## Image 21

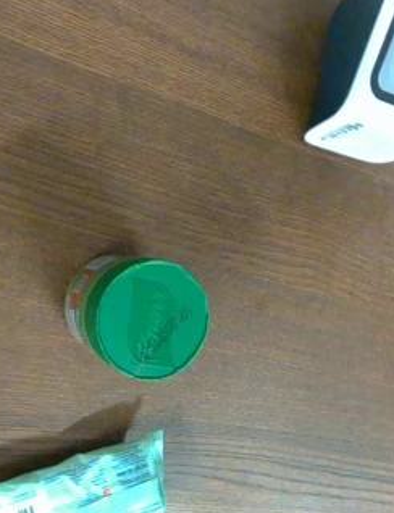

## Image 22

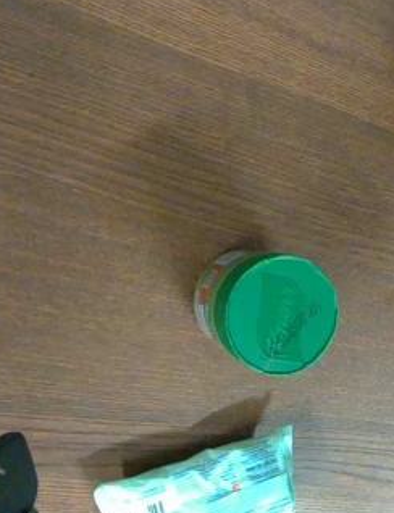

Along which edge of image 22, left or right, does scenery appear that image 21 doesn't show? left
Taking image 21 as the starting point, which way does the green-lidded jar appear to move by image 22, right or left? right
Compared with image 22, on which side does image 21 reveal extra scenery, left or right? right
